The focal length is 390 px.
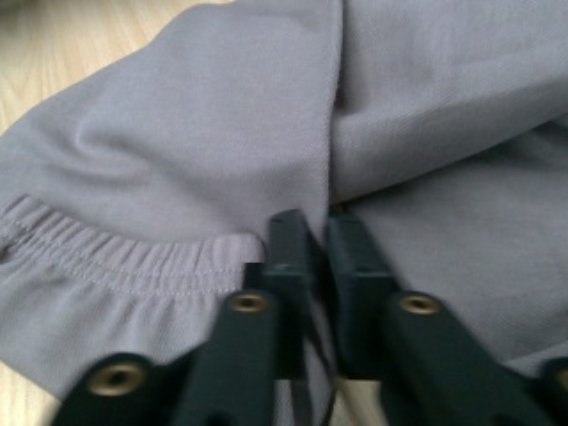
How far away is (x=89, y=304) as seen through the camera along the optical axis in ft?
0.362

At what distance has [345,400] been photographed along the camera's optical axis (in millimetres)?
85

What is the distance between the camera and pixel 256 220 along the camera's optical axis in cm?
11.5

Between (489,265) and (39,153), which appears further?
(39,153)

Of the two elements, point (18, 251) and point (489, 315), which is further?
point (18, 251)

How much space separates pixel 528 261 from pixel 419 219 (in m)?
0.028

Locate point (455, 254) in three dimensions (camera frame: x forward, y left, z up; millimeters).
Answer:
(100, -44, -11)

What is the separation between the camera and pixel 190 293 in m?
0.104

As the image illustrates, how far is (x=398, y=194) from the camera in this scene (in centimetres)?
11.9

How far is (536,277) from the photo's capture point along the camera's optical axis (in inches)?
3.65

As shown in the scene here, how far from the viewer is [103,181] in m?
0.144

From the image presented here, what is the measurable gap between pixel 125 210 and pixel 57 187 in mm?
37

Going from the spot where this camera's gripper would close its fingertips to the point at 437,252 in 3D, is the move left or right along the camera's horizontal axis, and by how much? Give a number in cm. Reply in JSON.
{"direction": "right", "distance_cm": 3.5}

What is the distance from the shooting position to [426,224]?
10.9 centimetres

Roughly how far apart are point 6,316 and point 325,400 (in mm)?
96

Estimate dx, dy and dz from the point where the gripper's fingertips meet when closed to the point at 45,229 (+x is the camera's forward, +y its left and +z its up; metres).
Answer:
(0.024, 0.092, 0.000)

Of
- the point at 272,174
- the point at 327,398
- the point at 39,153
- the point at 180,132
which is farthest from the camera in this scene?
the point at 39,153

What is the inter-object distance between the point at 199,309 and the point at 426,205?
70 millimetres

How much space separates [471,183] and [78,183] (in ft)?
0.453

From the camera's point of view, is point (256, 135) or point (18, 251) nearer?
point (256, 135)

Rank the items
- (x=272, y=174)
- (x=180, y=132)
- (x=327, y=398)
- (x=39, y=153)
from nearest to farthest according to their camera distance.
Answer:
1. (x=327, y=398)
2. (x=272, y=174)
3. (x=180, y=132)
4. (x=39, y=153)

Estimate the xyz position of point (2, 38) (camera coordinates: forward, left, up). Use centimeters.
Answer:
(24.0, 18.1, 11.2)

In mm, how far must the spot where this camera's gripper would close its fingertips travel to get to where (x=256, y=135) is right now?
32

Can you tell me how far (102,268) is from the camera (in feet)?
0.393

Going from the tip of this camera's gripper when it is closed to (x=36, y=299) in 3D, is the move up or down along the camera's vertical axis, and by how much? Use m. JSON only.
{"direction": "down", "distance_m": 0.020}

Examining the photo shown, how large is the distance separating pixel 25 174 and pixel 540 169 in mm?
185

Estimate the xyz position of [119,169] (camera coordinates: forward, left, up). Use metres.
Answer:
(0.143, 0.062, 0.016)
